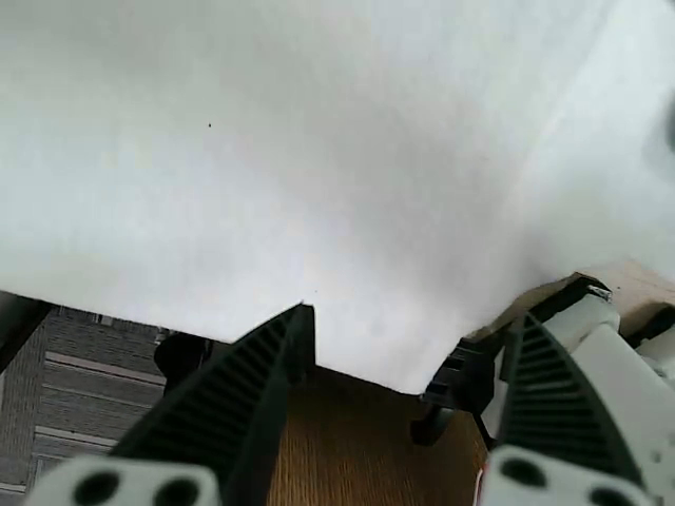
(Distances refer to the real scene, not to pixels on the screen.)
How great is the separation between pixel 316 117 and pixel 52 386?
3.995 ft

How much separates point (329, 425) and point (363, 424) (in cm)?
2.5

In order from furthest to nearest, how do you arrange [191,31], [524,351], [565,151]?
[565,151] → [191,31] → [524,351]

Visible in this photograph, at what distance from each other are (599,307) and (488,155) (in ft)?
0.30

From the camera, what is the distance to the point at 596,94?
18.1 centimetres

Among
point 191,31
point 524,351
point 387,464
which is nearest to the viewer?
point 524,351

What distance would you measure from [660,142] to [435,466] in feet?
0.80

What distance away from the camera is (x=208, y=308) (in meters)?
0.21

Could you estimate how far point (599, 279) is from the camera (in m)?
0.23

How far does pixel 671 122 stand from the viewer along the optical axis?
0.19m

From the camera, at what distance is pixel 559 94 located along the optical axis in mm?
179

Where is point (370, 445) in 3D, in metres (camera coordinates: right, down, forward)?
(0.023, 0.133, 0.331)

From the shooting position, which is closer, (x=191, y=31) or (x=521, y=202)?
(x=191, y=31)

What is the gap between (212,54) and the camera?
0.16 meters

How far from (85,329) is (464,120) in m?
1.10

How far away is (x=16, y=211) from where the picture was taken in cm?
18.0

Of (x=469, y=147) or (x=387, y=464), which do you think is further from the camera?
(x=387, y=464)

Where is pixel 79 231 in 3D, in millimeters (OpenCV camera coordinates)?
(-100, -9, 186)

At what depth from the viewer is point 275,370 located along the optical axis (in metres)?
0.10

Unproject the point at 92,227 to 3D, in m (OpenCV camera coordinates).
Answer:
(-0.095, -0.010, 0.186)

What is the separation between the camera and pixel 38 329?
1.05 metres

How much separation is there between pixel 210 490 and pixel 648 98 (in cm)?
20.2
